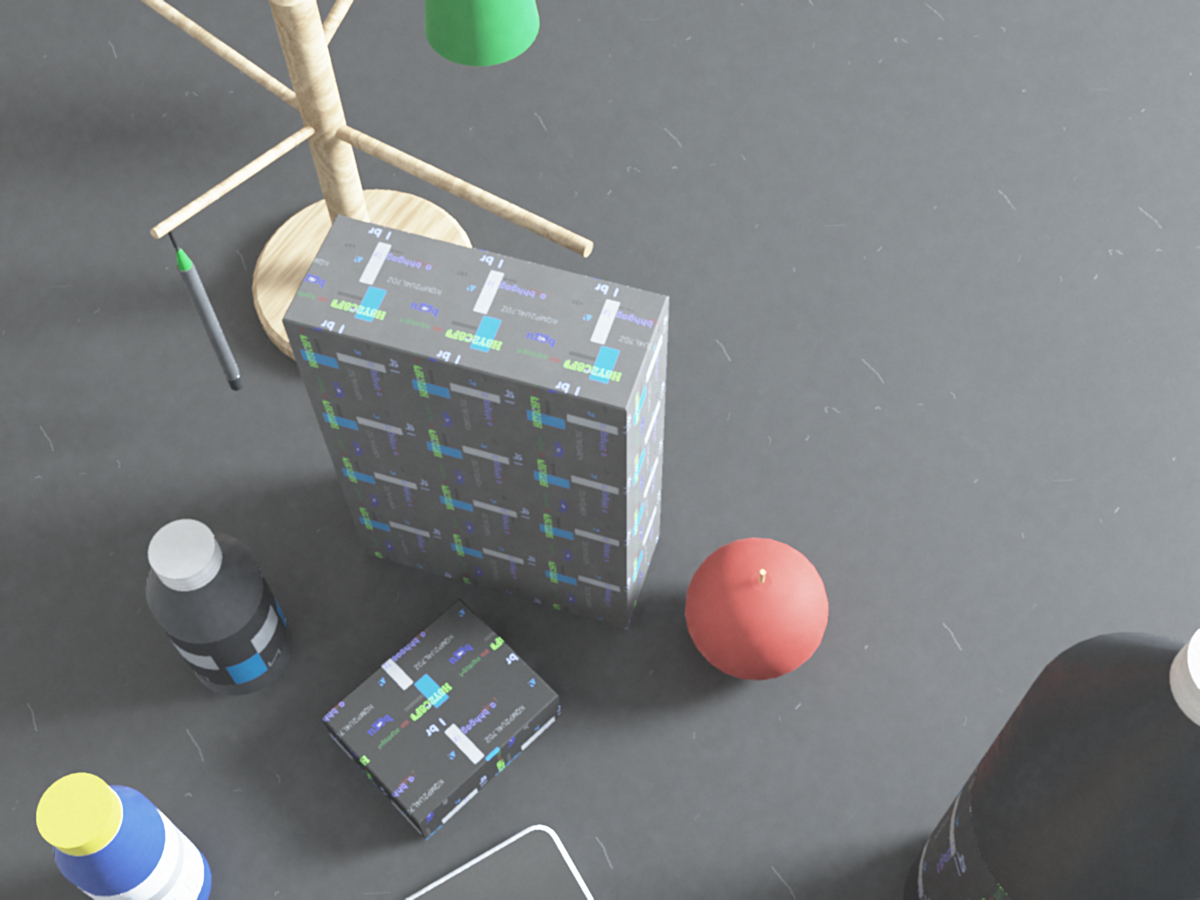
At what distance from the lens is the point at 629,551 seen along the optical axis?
67.5 centimetres

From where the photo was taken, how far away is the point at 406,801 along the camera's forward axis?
67.3 cm

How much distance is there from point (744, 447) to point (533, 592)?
0.493 feet

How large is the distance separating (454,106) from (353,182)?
0.186m

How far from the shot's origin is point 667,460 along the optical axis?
2.619ft

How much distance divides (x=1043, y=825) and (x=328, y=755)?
1.239ft

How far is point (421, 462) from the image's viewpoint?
656 mm

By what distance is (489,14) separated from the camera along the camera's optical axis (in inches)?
31.61

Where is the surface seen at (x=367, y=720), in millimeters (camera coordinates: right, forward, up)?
(-113, 694, -132)

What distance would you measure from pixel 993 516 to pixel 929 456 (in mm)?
49

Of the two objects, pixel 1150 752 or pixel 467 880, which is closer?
pixel 1150 752

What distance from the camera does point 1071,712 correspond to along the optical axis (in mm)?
456

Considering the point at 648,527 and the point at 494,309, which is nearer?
the point at 494,309

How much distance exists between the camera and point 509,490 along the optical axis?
0.651m

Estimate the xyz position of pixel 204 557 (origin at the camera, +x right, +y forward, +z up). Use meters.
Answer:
(-0.178, 0.643, -0.048)

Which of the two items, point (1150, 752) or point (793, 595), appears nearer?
point (1150, 752)

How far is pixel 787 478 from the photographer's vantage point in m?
0.791
